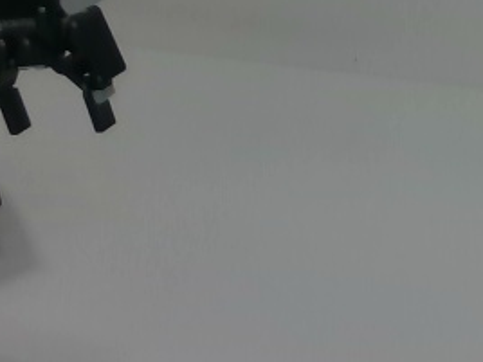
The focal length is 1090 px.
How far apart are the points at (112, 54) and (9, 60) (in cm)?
9.2
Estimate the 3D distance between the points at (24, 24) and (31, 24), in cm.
0.7
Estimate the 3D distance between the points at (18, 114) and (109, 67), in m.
0.121
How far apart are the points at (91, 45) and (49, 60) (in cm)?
4.3
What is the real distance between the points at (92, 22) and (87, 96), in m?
0.064
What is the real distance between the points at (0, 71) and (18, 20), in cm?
5.2
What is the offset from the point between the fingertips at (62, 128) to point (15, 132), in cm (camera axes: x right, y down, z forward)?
-4.4, 0.3, 0.9
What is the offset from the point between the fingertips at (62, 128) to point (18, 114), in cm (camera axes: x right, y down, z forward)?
-4.2, -1.3, 1.3
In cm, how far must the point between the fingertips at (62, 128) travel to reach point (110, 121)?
5.5
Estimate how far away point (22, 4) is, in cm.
86.7
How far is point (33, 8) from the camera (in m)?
0.872
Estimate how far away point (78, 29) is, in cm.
87.4
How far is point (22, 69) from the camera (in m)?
0.919
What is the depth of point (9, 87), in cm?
95.2
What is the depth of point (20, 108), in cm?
96.1
